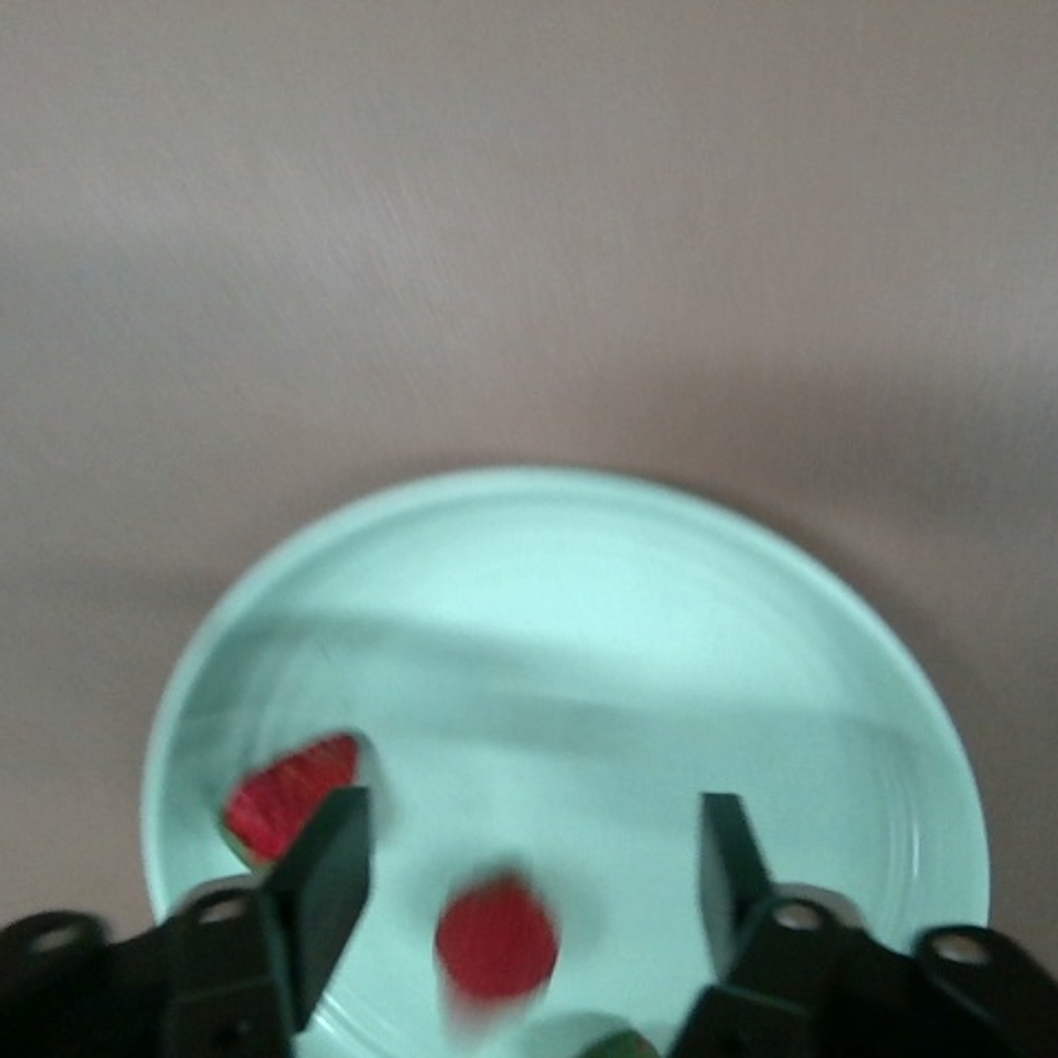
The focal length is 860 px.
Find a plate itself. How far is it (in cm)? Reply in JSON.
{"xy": [567, 651], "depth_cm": 21.1}
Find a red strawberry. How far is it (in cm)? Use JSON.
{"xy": [274, 803], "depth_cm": 20.3}
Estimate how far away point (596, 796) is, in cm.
22.0
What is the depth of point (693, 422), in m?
0.200
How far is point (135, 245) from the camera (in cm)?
20.4
